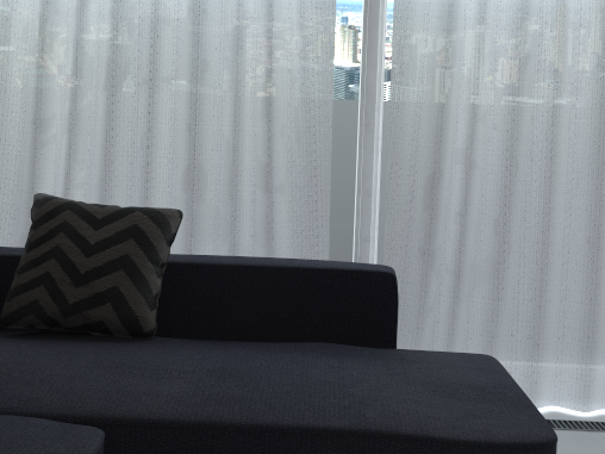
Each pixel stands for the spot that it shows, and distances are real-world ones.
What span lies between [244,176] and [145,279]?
86cm

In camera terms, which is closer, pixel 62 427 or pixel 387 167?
pixel 62 427

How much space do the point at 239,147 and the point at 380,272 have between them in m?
0.83

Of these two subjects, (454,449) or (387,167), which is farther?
(387,167)

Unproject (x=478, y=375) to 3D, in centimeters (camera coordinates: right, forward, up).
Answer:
(41, 245, -34)

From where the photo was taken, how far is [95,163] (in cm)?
345

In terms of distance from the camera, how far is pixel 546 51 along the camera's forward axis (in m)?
3.34

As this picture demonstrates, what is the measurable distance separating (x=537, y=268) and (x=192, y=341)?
4.16ft

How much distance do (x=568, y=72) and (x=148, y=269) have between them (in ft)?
5.05

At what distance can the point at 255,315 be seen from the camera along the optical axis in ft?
9.18

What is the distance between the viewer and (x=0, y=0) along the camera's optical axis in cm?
340

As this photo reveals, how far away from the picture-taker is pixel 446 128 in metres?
3.31

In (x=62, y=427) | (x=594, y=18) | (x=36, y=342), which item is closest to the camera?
(x=62, y=427)

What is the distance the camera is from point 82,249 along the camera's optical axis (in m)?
2.67

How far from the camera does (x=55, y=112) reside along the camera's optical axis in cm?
344

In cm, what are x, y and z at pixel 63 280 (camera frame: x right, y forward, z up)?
(-60, 263, -13)

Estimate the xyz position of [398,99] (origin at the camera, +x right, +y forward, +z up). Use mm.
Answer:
(305, 3339, 406)

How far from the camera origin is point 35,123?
11.1 feet

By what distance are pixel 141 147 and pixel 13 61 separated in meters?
0.51

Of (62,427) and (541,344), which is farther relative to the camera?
(541,344)

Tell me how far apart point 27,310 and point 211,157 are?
1.02 metres

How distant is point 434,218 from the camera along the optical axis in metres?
3.33

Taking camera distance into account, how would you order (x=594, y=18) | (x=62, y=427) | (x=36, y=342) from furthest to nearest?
1. (x=594, y=18)
2. (x=36, y=342)
3. (x=62, y=427)
